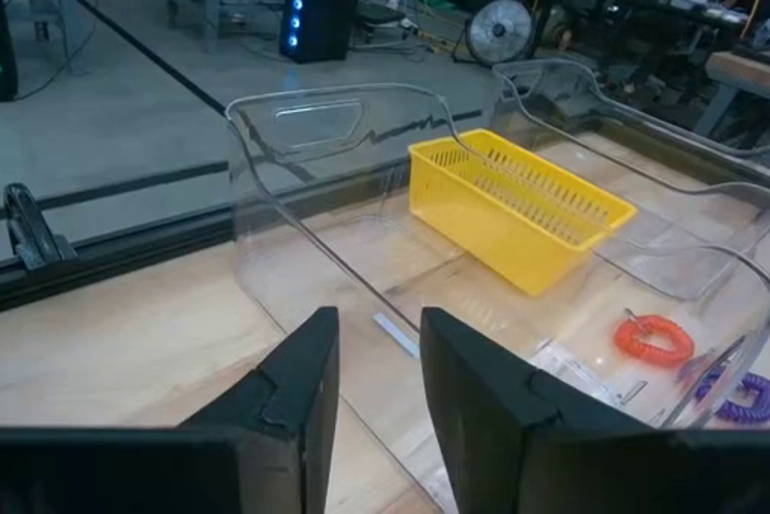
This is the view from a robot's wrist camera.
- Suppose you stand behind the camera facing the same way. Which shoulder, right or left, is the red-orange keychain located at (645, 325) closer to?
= right
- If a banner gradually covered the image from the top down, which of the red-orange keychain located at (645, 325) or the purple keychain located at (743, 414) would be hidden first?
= the red-orange keychain
